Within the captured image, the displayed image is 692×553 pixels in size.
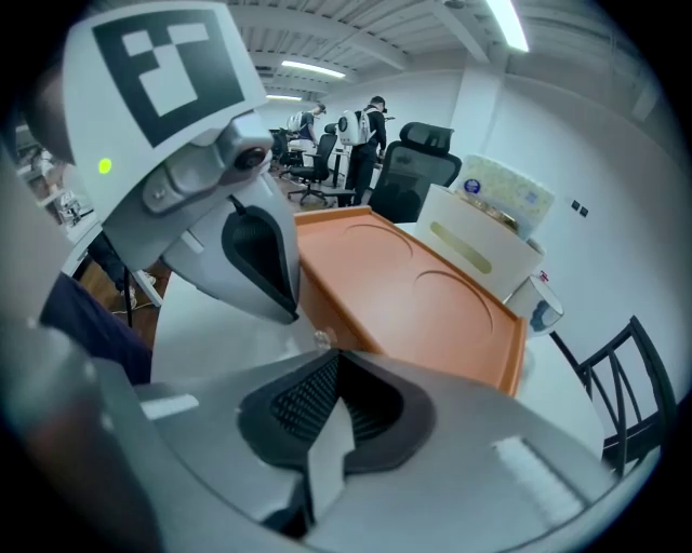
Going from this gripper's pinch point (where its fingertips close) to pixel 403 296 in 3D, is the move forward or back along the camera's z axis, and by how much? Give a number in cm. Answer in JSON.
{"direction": "forward", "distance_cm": 2.8}

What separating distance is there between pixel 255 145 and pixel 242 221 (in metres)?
0.054

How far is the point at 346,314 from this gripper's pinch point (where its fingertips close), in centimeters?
2.6

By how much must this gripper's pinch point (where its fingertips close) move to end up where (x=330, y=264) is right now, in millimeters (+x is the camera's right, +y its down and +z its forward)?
(-7, -61, 48)

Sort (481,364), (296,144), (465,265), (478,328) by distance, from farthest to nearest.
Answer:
1. (296,144)
2. (465,265)
3. (478,328)
4. (481,364)

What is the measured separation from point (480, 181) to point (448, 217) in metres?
0.077

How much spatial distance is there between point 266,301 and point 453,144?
9.199ft

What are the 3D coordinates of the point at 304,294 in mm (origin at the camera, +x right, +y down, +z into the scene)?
(-43, 23, 168)

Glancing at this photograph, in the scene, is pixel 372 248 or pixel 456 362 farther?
pixel 372 248

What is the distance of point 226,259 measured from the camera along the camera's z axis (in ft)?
0.274

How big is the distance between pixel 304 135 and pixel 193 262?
12.900 feet

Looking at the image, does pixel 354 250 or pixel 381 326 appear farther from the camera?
pixel 354 250

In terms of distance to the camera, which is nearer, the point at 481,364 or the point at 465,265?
the point at 481,364

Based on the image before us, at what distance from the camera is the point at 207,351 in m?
0.127

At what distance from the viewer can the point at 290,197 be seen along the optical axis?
2.580 metres

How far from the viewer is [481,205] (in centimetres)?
19.4

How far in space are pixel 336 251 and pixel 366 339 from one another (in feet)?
0.315

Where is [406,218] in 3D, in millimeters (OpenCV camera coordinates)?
(394, -349, 983)

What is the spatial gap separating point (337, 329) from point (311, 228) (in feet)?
0.403

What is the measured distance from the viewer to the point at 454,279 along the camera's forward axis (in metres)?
0.160

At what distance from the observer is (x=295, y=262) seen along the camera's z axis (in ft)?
0.460

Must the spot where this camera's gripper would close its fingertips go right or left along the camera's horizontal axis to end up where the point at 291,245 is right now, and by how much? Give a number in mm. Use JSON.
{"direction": "left", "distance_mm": 39}

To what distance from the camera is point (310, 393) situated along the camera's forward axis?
6.9cm

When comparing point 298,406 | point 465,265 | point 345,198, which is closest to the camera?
point 298,406

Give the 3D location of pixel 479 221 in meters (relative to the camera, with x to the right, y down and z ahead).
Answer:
(0.198, -0.075, 0.194)

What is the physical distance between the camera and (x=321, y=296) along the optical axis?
0.140m

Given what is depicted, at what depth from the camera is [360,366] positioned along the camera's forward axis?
8.7cm
